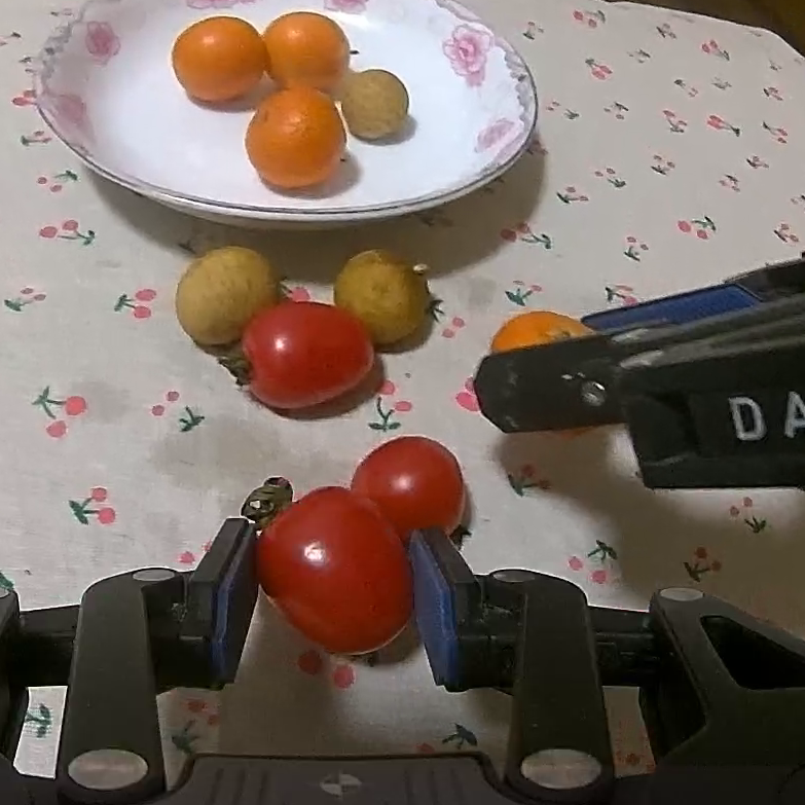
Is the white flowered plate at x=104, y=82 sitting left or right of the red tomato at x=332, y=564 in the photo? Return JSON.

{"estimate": "left"}

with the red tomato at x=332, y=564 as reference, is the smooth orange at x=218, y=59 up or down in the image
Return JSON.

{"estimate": "up"}

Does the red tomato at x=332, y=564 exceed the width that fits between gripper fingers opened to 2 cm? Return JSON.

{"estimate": true}

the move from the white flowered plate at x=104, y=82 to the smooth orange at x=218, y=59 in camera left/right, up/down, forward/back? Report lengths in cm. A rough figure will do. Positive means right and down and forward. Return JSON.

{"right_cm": 5, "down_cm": 0, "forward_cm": -1}

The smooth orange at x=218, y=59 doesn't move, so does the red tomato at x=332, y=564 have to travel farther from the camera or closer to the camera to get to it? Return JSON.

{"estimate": "farther"}

